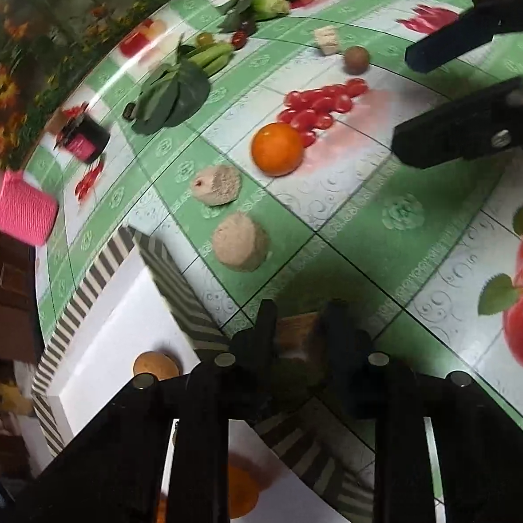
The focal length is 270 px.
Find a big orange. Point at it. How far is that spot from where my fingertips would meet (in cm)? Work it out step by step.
Where the fingertips would meet: at (300, 308), depth ≈ 13.1 cm
Big orange: at (277, 147), depth ≈ 14.7 cm
Forward = object depth - fingertip depth = 14.7 - 13.1 = 1.6 cm
Right of the fingertips ≈ -1.2 cm
Down from the fingertips ≈ -8.5 cm
Distance = √(forward² + right² + down²) = √(1.6² + (-1.2)² + (-8.5)²) = 8.7 cm
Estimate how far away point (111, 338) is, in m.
0.16
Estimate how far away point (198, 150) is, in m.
0.20
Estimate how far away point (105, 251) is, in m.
0.14
